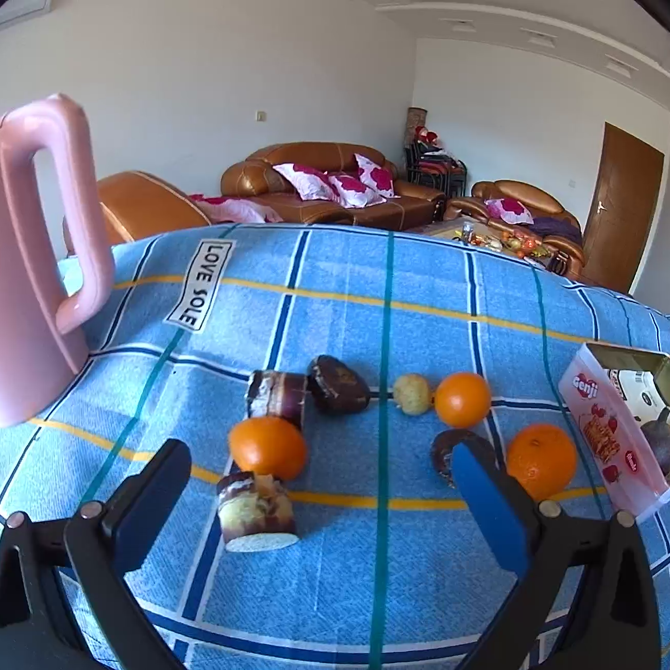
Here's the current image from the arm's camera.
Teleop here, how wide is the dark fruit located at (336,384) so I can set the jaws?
41 millimetres
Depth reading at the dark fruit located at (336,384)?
178 millimetres
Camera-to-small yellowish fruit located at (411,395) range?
182 millimetres
